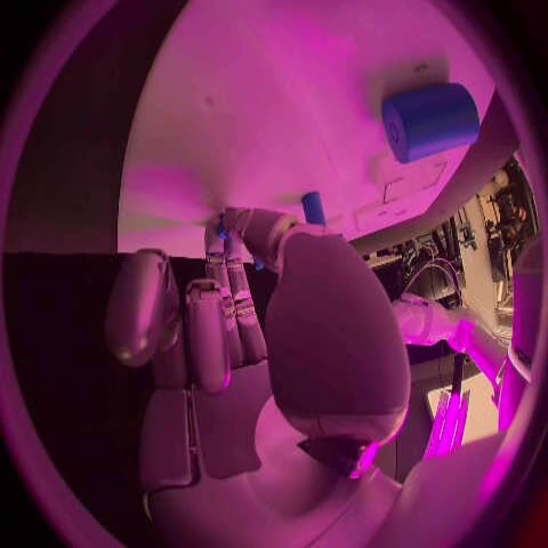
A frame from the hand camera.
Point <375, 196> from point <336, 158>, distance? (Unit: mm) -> 95 mm
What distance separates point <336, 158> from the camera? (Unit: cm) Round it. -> 10 cm
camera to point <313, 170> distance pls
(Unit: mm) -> 107 mm
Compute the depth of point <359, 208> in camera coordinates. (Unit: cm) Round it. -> 17 cm
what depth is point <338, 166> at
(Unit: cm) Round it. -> 10 cm
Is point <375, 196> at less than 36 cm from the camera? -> Yes
